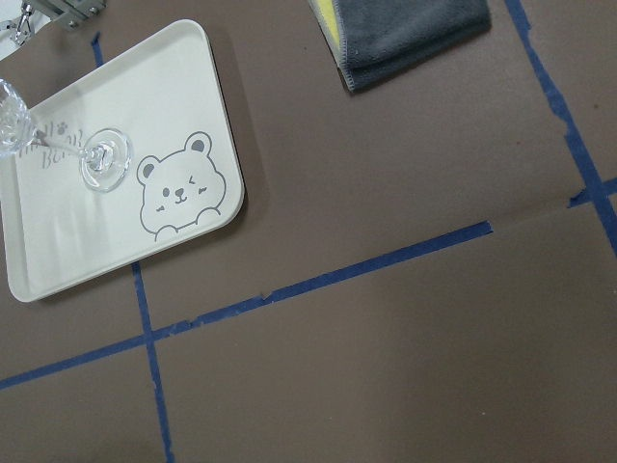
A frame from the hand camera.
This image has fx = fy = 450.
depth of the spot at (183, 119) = 447 millimetres
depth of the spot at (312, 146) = 390 millimetres
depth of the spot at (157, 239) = 439 millimetres
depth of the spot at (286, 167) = 397 millimetres
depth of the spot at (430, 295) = 337 millimetres
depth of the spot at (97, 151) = 477 millimetres
